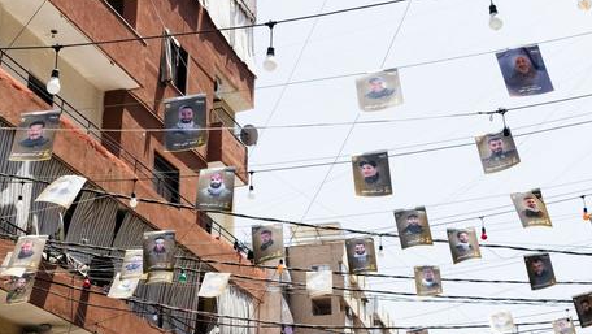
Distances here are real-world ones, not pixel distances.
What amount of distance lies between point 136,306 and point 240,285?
5174mm

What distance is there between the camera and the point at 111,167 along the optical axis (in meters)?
22.6

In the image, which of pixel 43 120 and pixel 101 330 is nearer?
pixel 43 120

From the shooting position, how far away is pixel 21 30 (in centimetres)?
2198

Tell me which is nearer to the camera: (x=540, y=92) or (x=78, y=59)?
(x=540, y=92)

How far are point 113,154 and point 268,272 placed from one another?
9.78 metres

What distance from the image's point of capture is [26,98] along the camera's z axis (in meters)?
19.9

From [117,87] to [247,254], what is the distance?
23.1ft

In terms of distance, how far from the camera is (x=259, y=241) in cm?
1930

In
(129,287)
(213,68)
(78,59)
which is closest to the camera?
(129,287)

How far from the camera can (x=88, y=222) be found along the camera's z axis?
22193 mm

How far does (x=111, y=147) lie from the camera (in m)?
24.5

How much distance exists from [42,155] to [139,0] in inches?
424

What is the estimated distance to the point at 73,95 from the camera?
23959 millimetres

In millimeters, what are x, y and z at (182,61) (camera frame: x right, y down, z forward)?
(-3132, -2898, 28119)

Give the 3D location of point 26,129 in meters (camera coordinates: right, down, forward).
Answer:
(-4.17, -0.58, 15.78)

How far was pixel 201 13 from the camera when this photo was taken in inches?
1148

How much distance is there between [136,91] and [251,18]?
8015 mm

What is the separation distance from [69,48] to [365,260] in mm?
8520

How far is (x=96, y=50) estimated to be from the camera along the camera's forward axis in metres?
23.1

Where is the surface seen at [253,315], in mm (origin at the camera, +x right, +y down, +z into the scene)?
(-1198, 4200, 28739)

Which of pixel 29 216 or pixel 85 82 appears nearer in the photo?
pixel 29 216

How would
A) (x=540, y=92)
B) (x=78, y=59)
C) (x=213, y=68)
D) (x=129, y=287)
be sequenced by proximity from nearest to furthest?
(x=540, y=92)
(x=129, y=287)
(x=78, y=59)
(x=213, y=68)
